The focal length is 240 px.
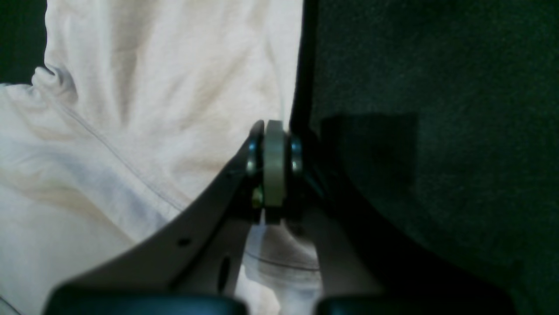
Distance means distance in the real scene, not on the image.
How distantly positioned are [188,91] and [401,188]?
4.55 inches

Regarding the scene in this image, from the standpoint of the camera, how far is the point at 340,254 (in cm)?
6.4

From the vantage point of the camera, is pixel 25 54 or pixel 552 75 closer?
pixel 552 75

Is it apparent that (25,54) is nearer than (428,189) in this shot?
No

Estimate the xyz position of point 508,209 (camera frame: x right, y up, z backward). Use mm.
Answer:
(98, -22, -101)

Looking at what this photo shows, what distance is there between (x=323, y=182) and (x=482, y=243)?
0.09 metres

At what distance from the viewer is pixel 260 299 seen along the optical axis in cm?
12.6

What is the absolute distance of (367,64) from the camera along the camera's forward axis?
4.10 inches

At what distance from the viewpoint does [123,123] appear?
140 mm

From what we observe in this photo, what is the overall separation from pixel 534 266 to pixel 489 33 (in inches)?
3.99

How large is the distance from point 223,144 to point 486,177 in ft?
0.40

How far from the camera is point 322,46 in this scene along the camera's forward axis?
0.11m

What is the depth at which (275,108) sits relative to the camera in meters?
0.11

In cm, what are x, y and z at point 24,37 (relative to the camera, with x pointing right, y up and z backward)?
(-16.9, 7.9, -15.5)

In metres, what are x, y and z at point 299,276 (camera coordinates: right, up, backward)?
(0.010, -0.058, -0.118)

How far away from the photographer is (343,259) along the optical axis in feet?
0.21

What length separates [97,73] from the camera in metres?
0.14

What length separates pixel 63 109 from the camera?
148 millimetres

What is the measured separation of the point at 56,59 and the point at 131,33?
0.06m

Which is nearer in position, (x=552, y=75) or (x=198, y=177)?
(x=552, y=75)

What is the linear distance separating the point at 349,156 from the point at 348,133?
0.036ft
